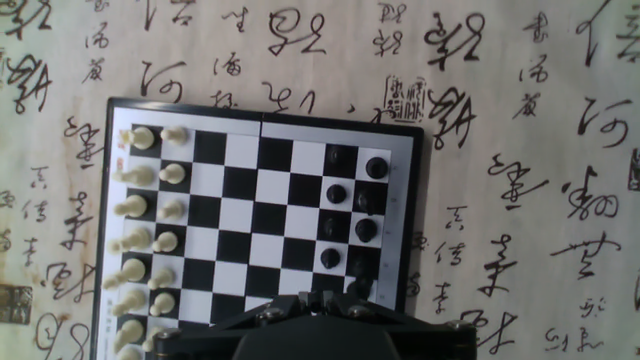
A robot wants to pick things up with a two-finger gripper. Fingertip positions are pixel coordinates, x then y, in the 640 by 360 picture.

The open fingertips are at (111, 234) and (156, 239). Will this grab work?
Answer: Yes

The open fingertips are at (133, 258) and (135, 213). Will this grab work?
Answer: No

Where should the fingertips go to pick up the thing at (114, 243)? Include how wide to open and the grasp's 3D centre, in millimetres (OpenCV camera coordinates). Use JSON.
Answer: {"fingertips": [[111, 236], [156, 242]], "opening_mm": 33, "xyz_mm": [-131, 44, 315]}

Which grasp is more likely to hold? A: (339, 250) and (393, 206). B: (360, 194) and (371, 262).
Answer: B

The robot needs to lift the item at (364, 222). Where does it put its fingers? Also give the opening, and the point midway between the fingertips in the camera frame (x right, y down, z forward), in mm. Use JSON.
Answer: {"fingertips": [[344, 209], [385, 248]], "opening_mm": 39, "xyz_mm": [29, 36, 310]}

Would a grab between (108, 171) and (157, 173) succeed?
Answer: Yes

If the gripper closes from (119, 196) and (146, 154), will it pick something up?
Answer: No

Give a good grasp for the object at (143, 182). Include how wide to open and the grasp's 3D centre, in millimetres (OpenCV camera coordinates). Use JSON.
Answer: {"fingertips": [[108, 169], [157, 181]], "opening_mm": 35, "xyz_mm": [-132, 0, 315]}

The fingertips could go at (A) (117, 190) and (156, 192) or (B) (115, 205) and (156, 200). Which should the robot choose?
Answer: B

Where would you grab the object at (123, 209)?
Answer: [[111, 207], [161, 204]]

